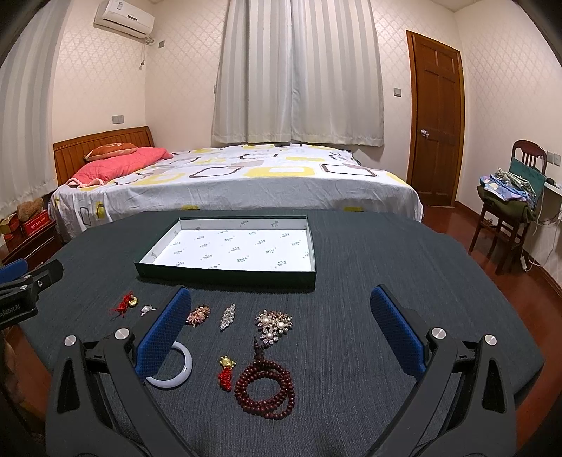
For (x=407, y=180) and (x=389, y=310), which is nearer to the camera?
(x=389, y=310)

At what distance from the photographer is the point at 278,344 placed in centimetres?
24.3

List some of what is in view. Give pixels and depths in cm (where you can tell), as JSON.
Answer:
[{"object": "small red tassel charm", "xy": [227, 373], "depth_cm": 19.6}, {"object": "red bead bracelet", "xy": [265, 388]}, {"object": "wooden door", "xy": [437, 119], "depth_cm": 168.0}, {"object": "pearl brooch", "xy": [273, 323], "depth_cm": 26.1}, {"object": "crystal clip", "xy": [227, 316], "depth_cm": 27.4}, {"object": "chair", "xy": [509, 211]}]

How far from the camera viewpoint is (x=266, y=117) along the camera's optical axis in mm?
1858

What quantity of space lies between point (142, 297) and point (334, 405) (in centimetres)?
33.4

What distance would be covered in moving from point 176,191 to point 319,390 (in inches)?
31.14

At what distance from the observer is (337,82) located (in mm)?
1646

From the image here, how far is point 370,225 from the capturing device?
1.825 feet

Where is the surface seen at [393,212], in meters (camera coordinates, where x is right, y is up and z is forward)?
(0.407, 0.052, 0.705)

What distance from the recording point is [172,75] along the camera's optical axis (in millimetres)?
1741

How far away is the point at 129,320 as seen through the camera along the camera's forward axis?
0.255 metres

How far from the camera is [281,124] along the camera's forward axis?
6.128 ft

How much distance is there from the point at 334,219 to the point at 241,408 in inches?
20.74

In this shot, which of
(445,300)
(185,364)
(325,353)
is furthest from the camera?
(445,300)

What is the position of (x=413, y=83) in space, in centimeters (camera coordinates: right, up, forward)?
(139.1, 150.1, 156.7)

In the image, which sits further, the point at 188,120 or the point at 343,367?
the point at 188,120

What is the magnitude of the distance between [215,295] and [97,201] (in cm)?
98.0

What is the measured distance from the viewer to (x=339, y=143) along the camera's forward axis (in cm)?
189.4
